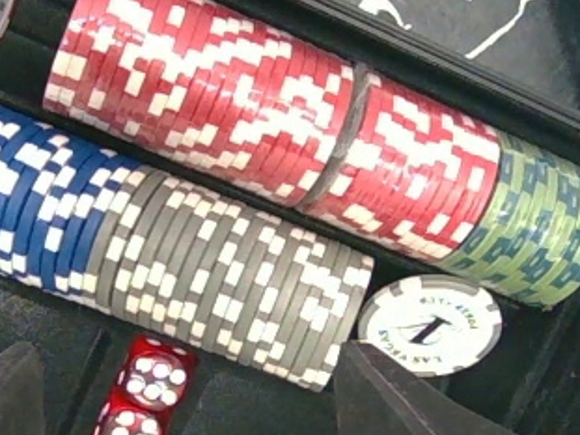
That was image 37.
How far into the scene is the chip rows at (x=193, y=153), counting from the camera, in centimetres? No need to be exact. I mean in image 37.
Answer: 19 cm
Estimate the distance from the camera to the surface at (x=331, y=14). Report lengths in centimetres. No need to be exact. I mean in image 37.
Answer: 20 cm
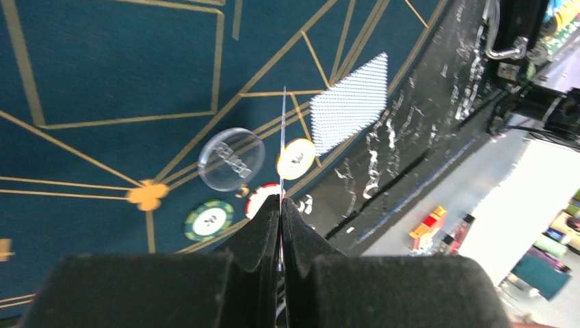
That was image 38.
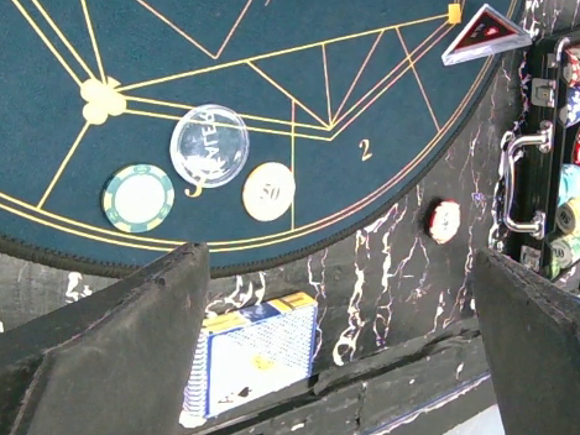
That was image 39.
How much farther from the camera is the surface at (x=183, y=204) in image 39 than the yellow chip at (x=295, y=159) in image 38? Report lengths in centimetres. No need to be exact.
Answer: 7 cm
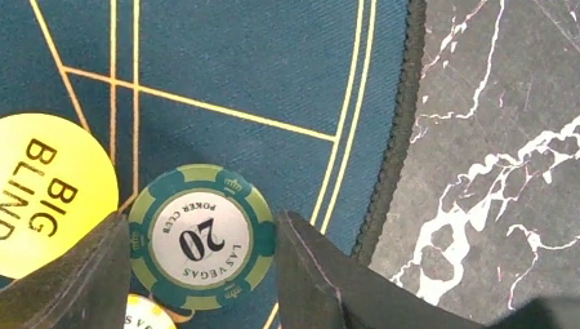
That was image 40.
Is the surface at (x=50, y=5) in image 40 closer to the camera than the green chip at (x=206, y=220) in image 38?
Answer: yes
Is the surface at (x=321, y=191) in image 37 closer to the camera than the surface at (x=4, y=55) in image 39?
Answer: yes
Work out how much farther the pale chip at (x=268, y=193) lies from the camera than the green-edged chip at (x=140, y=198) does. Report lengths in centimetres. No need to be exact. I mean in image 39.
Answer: 5 cm
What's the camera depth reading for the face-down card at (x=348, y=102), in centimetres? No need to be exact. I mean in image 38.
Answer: 27 cm
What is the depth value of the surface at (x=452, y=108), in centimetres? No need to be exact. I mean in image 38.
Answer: 43 cm
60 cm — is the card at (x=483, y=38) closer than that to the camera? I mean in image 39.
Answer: yes
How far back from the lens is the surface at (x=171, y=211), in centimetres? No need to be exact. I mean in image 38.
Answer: 21 cm
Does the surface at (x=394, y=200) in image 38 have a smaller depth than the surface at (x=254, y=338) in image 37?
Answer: no
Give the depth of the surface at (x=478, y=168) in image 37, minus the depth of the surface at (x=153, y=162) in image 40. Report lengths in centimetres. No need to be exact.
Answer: 3 cm
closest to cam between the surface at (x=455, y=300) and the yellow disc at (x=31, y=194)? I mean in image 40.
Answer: the yellow disc at (x=31, y=194)
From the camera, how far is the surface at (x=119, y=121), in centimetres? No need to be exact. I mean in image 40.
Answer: 17 cm
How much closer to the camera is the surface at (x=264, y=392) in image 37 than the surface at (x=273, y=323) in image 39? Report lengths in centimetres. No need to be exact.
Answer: 14 cm
